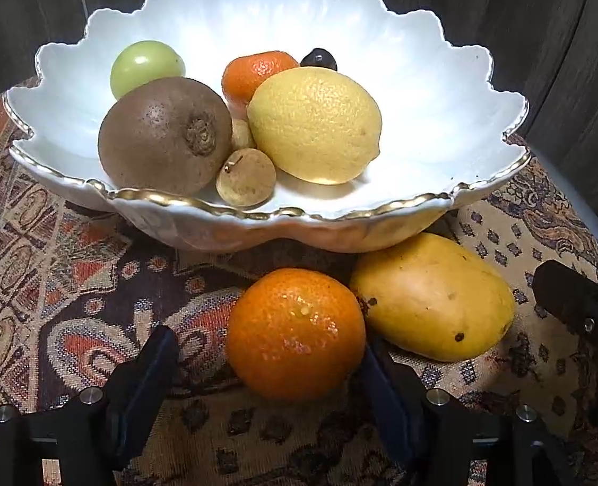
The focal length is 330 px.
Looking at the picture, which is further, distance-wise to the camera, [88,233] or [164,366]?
[88,233]

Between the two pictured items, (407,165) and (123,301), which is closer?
(123,301)

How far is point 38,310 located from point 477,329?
0.589ft

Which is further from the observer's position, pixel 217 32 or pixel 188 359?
pixel 217 32

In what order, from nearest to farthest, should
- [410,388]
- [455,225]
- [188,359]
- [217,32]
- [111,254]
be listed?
[410,388] < [188,359] < [111,254] < [455,225] < [217,32]

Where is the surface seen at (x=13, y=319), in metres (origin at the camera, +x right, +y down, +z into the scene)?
(-0.130, 0.035, 0.103)

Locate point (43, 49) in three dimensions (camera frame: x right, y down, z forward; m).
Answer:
(-0.151, -0.122, 0.126)

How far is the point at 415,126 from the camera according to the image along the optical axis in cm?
19.1

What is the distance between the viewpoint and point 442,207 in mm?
81

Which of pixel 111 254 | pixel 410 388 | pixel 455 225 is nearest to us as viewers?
pixel 410 388

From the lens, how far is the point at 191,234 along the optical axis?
85mm

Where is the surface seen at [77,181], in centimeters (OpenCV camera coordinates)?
(-6.6, -1.9, 8.1)

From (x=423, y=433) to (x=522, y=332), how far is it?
0.10m

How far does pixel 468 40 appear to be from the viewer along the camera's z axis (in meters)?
0.33

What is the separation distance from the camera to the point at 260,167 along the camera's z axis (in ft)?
0.44

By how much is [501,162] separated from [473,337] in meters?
0.07

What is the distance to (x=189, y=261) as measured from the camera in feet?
0.45

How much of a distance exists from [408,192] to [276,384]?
11.1cm

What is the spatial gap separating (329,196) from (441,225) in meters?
0.06

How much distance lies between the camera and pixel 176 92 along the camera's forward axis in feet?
0.36

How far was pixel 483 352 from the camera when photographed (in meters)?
0.10

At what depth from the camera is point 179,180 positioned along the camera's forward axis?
11.6 cm

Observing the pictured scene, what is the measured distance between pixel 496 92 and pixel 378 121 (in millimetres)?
90
